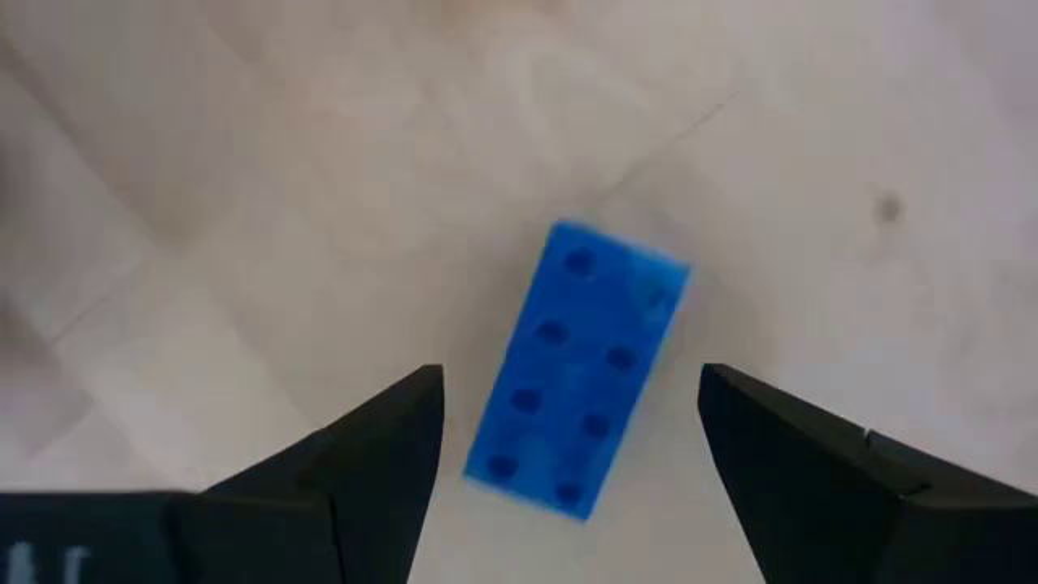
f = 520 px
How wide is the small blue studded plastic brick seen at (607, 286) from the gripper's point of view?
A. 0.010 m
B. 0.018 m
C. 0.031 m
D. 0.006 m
C
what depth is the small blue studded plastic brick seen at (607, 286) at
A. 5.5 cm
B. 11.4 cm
B
